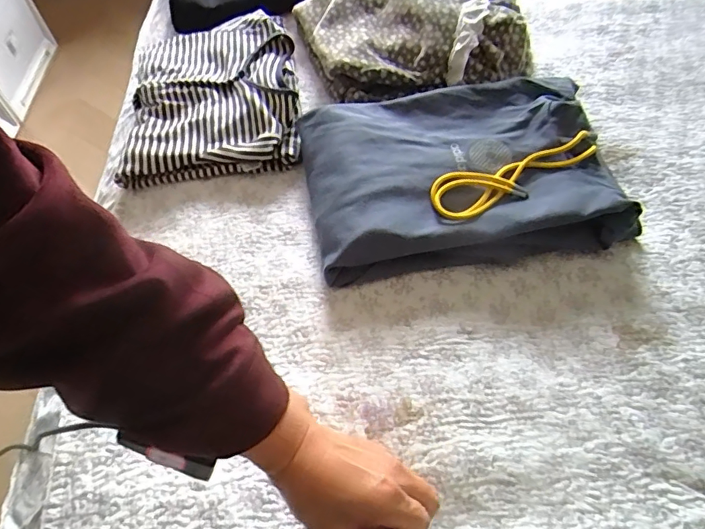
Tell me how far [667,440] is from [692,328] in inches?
4.62

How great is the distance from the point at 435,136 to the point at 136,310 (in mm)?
399

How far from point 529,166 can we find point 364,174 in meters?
0.178

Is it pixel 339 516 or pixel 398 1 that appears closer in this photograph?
pixel 339 516

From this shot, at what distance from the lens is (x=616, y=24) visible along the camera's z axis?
73.2cm

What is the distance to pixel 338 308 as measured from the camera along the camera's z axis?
0.482 metres

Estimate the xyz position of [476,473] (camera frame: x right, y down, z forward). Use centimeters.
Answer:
(9.8, 16.6, 39.3)

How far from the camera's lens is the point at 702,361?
17.46 inches

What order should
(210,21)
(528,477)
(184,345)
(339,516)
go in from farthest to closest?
(210,21)
(528,477)
(339,516)
(184,345)

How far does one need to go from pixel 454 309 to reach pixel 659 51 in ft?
1.780

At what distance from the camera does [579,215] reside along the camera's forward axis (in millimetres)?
483

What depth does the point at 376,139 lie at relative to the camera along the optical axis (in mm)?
544

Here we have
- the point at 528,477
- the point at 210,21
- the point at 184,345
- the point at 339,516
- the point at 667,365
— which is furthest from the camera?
the point at 210,21

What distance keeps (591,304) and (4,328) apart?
0.462m

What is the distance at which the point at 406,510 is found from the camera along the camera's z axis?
0.324 metres

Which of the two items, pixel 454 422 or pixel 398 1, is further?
pixel 398 1

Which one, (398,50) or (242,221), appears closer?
(242,221)

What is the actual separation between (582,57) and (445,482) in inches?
24.36

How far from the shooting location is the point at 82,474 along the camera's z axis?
412 millimetres

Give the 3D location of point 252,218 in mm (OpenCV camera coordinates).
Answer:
(-112, -51, 549)

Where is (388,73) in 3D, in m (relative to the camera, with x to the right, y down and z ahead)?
(0.044, -0.233, 0.600)

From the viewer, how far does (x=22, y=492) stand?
43.0cm

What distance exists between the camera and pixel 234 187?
0.573 metres
